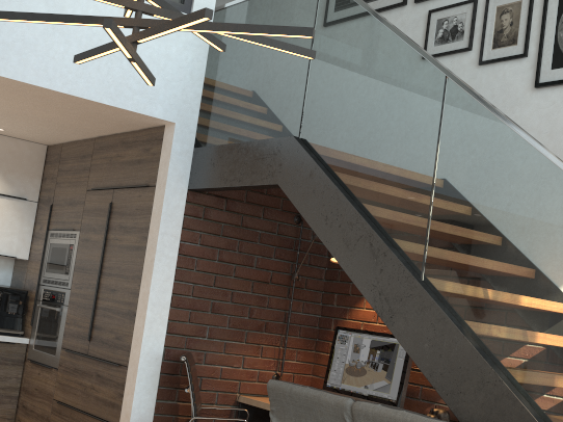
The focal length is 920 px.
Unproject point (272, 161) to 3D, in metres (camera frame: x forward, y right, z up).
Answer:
(5.12, -0.05, 0.27)

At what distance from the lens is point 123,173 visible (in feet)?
20.5

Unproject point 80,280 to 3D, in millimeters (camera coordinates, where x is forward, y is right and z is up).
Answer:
(6495, -1428, -491)

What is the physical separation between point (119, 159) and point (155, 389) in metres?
1.63

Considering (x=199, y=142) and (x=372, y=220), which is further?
(x=199, y=142)

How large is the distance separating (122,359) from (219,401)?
2.29ft

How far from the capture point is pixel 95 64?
5450mm

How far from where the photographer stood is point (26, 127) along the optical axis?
6.72 m

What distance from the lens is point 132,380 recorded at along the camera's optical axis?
18.5 ft

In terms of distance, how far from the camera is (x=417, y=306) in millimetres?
4045

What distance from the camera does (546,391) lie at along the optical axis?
11.5ft

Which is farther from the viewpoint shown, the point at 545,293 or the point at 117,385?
the point at 117,385

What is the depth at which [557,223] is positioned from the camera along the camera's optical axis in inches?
141

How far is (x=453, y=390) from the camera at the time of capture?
12.5 feet

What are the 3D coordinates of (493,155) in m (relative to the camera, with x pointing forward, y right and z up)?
(3.91, 0.89, 0.23)

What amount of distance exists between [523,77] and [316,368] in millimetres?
2408

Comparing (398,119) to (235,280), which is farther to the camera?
(235,280)

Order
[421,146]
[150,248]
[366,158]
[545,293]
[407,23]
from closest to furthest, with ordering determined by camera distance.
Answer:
1. [545,293]
2. [421,146]
3. [366,158]
4. [150,248]
5. [407,23]

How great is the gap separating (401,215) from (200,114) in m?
2.08

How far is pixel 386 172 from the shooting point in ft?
14.5

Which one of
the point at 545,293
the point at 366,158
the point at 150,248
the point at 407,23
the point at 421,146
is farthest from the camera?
the point at 407,23

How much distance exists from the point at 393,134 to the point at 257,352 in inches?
89.0

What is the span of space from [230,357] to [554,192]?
116 inches
